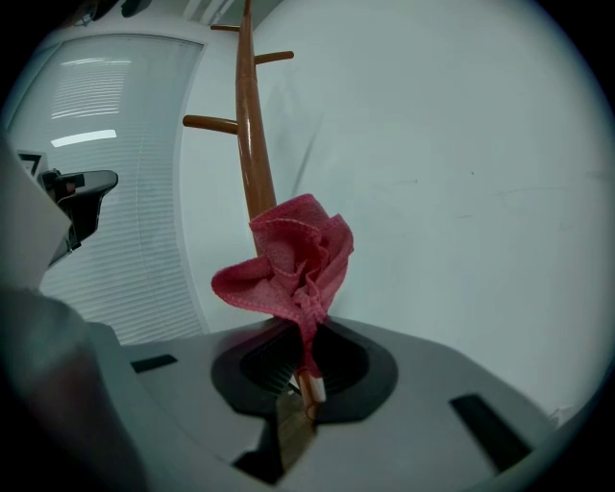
Which one is deeper in the image, the cloth seen at (x=294, y=265) or the pole seen at (x=253, y=144)?
A. the pole
B. the cloth

A

how far away is the spot at pixel (x=440, y=202) from the camera in this shot
A. 13.5 centimetres
B. 19.4 centimetres

B

distance from camera to the spot at pixel (x=310, y=128)?
A. 33.5 centimetres
B. 11.1 centimetres
C. 16.1 centimetres
D. 23.2 centimetres

A

Of the spot at pixel (x=193, y=165) and the spot at pixel (x=239, y=139), which lies nearer to the camera?
A. the spot at pixel (x=193, y=165)
B. the spot at pixel (x=239, y=139)

B

camera to the spot at pixel (x=305, y=110) distance pls
A. 17.8 centimetres
B. 33.3 centimetres

B

